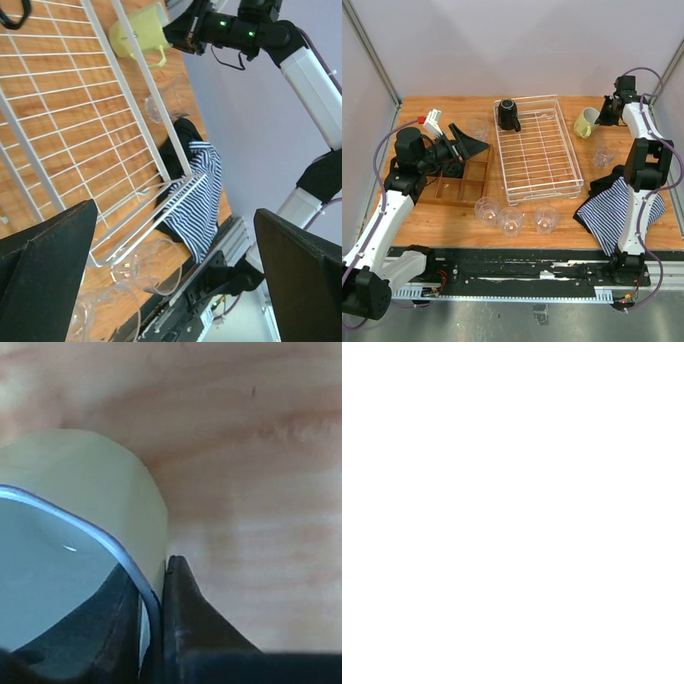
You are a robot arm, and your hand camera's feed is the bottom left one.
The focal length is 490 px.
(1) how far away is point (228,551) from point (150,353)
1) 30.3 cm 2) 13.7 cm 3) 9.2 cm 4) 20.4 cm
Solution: 3
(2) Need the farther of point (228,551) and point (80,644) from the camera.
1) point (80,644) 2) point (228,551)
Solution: 2
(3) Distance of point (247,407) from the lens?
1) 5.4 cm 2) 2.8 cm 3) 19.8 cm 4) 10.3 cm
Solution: 3
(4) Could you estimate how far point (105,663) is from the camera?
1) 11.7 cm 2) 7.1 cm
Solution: 2
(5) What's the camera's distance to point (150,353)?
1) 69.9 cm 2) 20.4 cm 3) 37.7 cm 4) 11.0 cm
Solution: 2
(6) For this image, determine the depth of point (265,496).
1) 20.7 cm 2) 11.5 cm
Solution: 1
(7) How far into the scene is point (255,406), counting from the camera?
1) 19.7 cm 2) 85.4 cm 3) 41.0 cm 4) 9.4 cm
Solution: 1
